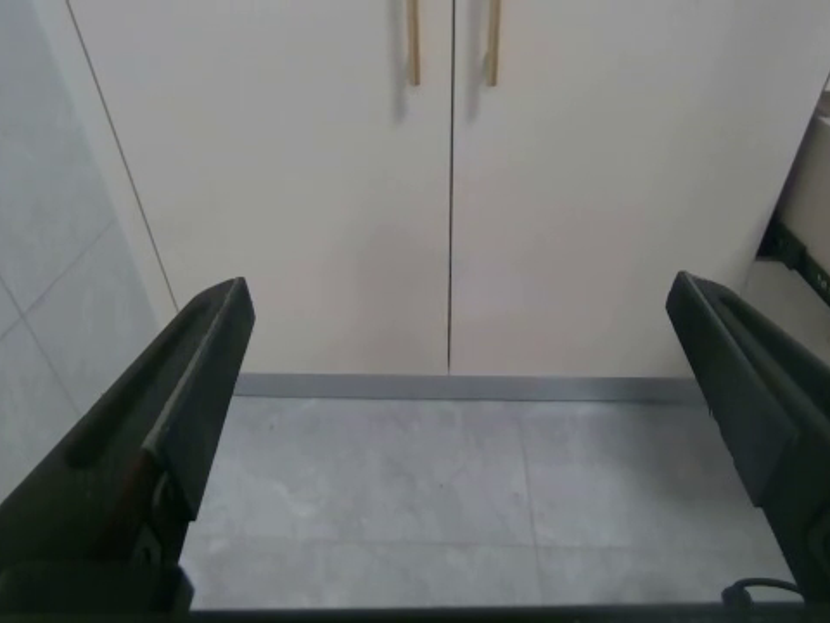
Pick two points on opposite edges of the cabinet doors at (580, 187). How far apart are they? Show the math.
Actual span: about 40.2 cm
Edge pixels: (453, 187), (778, 187)
Span in the image = 778 - 453 = 325 px
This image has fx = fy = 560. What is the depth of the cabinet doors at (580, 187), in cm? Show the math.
Depth = focal length * actual span / span in the image = 560 * 40.2 / 325 = 69.3 cm
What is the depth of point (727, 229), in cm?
72.9
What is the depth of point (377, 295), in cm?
82.8
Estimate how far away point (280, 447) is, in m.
0.962
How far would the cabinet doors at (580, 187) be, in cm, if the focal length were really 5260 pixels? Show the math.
Depth = focal length * actual span / span in the image = 5260 * 40.2 / 325 = 650.6 cm
